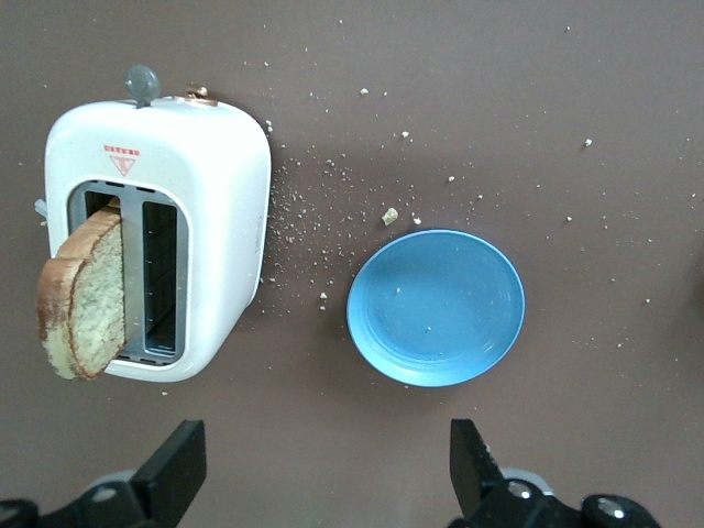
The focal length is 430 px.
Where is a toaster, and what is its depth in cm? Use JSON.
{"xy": [184, 160], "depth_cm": 28.7}
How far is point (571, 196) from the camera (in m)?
0.447
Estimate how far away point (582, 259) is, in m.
0.473
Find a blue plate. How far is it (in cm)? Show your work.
Pixel: (436, 303)
Opposite edges: (348, 308), (524, 308)
Size in pixels = 524 - 348 = 176 px
Real size ≈ 19.5 cm
Depth = focal length * real size / size in pixels = 430 * 19.5 / 176 = 47.6 cm
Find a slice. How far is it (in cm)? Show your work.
Pixel: (81, 290)
Opposite edges: (78, 227), (82, 377)
Size in pixels = sqrt((82 - 78)^2 + (377 - 227)^2) = 150 px
Real size ≈ 10.0 cm
Depth = focal length * real size / size in pixels = 430 * 10.0 / 150 = 28.7 cm
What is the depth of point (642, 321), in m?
0.499
